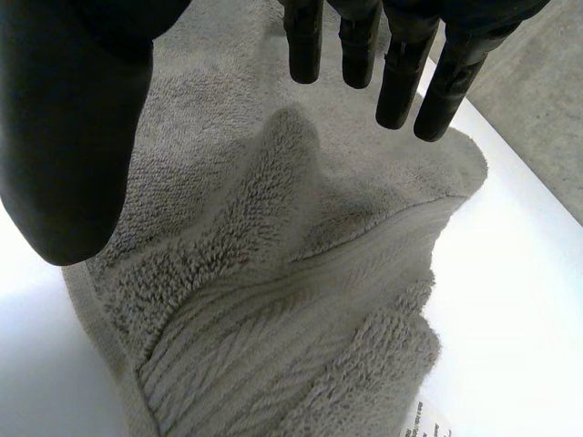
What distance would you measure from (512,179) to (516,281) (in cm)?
21.0

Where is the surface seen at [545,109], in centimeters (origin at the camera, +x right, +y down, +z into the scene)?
(39.5, -16.3, 54.6)

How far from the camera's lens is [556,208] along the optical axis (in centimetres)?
52.1

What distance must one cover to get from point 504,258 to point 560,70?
1.185ft

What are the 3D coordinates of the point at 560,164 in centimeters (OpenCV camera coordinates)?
(41.6, -7.8, 54.2)

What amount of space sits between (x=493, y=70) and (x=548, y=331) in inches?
17.74

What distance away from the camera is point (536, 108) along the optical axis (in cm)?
55.4

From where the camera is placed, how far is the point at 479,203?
39.8cm

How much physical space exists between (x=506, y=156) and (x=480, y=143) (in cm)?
6.0

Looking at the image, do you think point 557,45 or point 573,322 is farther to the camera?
point 557,45

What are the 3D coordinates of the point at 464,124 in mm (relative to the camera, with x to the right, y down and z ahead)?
(265, -138, 537)

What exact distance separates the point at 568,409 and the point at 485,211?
7.57 inches

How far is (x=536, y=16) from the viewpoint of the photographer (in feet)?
1.760

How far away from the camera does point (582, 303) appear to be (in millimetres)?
381

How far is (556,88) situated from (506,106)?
67mm

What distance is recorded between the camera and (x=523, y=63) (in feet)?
1.830

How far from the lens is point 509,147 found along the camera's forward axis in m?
0.585

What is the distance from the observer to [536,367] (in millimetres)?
289

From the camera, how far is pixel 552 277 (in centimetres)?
38.4
